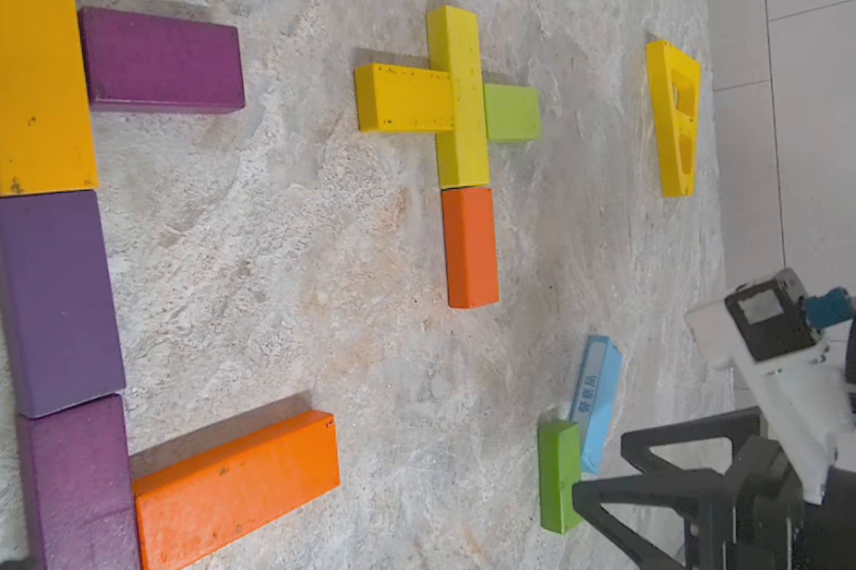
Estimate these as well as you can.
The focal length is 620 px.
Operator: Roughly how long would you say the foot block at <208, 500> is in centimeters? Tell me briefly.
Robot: Estimated 8.2 cm.
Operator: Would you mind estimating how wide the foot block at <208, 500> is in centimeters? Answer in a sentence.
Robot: It measures about 3.2 cm.
